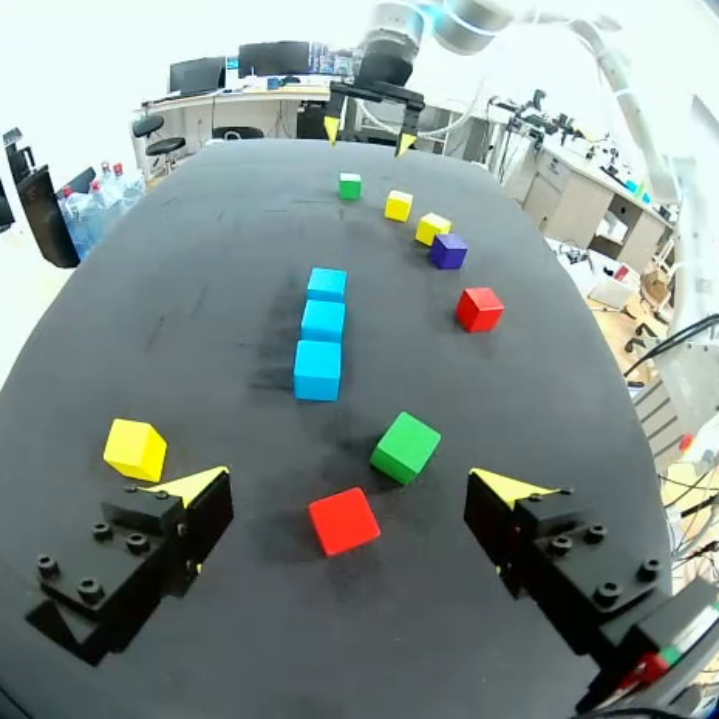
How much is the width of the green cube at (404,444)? A gripper closing on the green cube at (404,444) needs an opening of about 32 mm.
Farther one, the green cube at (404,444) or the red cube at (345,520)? For the green cube at (404,444) versus the red cube at (345,520), the deeper object is the green cube.
